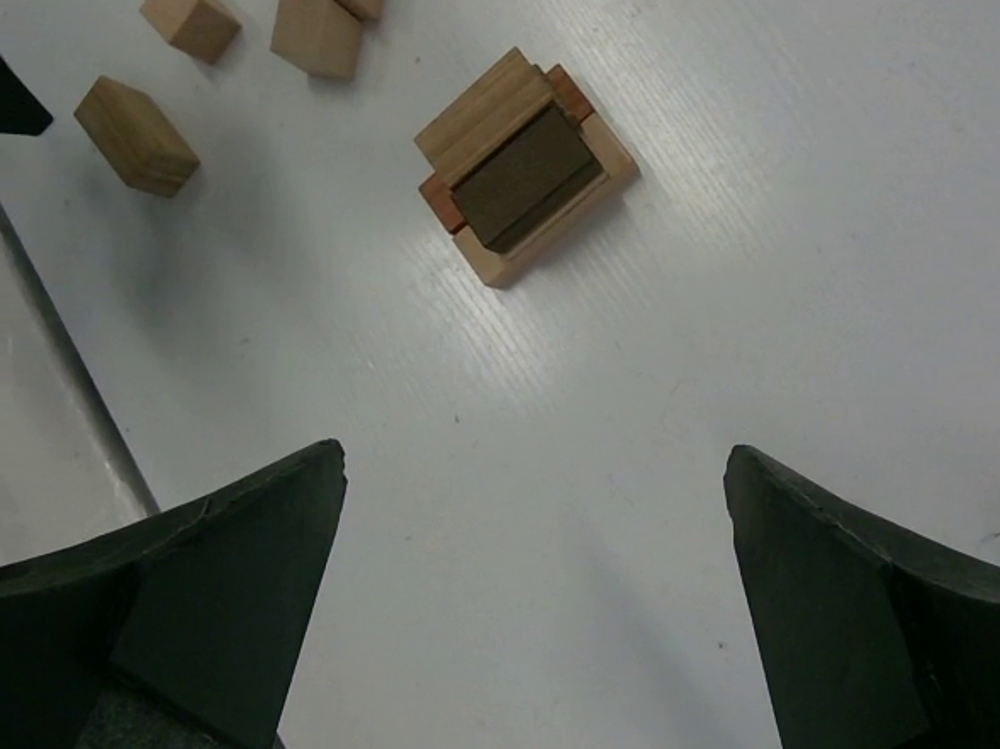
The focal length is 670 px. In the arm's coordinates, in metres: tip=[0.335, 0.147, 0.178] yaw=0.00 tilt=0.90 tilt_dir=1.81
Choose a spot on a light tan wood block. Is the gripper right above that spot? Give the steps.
Light tan wood block: pixel (506, 97)
Where the gripper would land: (651, 412)
Error right in the image ≈ -0.054 m
Error up in the image ≈ 0.134 m
Image right, in the arm's axes = (cos(yaw), sin(yaw)) = (cos(0.00), sin(0.00)) = (1.000, 0.000)
Image up, in the arm's axes = (-sin(yaw), cos(yaw)) = (0.000, 1.000)
Move = error right × image right + error up × image up = -0.054 × (1.000, 0.000) + 0.134 × (0.000, 1.000) = (-0.054, 0.134) m
New position = tip + move = (0.335, 0.147) + (-0.054, 0.134) = (0.281, 0.281) m
Distance to move = √((-0.054)² + 0.134²) = 0.144 m
Lined up (within 0.02 m)? 0.144 ≥ 0.02, so no
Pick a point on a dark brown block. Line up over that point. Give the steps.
Dark brown block: pixel (545, 165)
Where the gripper would land: (651, 412)
Error right in the image ≈ -0.037 m
Error up in the image ≈ 0.104 m
Image right, in the arm's axes = (cos(yaw), sin(yaw)) = (cos(0.00), sin(0.00)) = (1.000, 0.000)
Image up, in the arm's axes = (-sin(yaw), cos(yaw)) = (0.000, 1.000)
Move = error right × image right + error up × image up = -0.037 × (1.000, 0.000) + 0.104 × (0.000, 1.000) = (-0.037, 0.104) m
New position = tip + move = (0.335, 0.147) + (-0.037, 0.104) = (0.298, 0.251) m
Distance to move = √((-0.037)² + 0.104²) = 0.110 m
Lined up already (within 0.02 m)? 0.110 ≥ 0.02, so no
